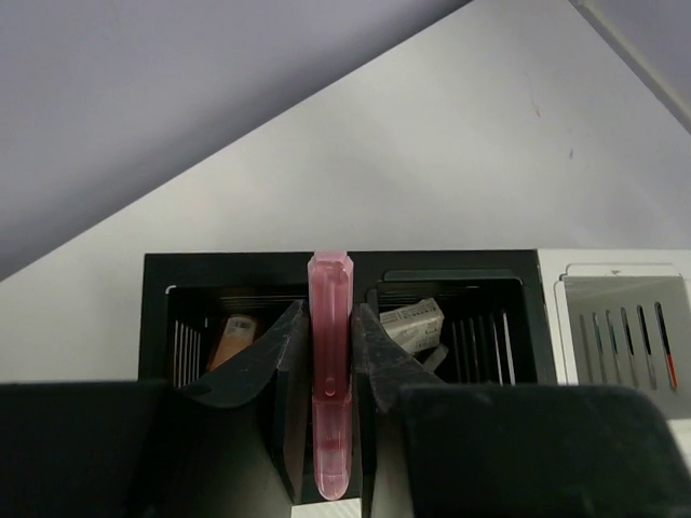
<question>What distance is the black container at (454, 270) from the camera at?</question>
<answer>8.0 inches</answer>
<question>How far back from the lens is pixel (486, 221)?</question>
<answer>14.3 inches</answer>
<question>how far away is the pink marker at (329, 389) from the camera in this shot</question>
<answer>5.0 inches</answer>
